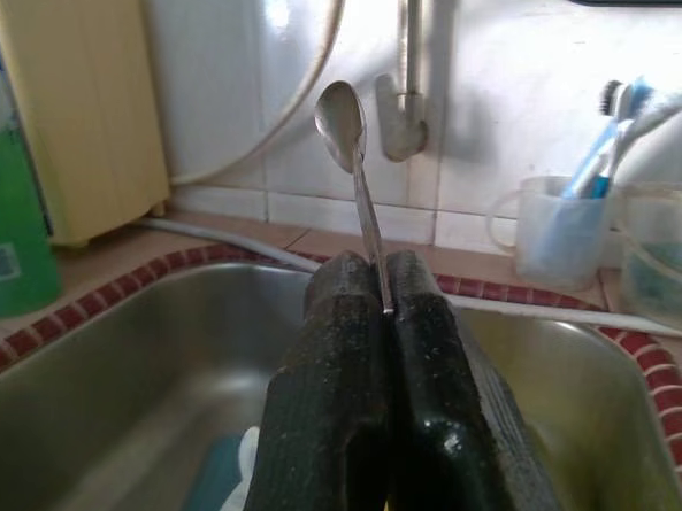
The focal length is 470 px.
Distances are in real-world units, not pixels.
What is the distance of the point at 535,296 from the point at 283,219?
10.76 inches

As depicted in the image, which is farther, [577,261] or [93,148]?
[93,148]

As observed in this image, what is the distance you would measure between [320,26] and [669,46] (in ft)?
0.918

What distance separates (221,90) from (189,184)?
0.120 metres

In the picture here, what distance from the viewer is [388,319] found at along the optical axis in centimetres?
7.3

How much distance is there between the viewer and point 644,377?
0.953ft

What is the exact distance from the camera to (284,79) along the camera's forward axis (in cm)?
45.7

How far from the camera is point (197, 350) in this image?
1.500ft

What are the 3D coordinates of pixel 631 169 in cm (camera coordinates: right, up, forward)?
(23.6, 7.0, 37.8)

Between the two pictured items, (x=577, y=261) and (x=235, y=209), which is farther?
(x=235, y=209)

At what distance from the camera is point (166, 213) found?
542 millimetres

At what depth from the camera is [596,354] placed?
1.091 ft

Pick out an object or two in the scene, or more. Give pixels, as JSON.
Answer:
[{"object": "spoon", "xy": [351, 162]}]

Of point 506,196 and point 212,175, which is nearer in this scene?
point 506,196

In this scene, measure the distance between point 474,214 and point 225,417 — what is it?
0.312m

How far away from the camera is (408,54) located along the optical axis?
380mm

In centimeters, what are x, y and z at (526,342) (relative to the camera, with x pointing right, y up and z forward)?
(14.4, -6.8, 36.5)

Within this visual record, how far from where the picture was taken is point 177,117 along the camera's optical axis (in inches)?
20.32
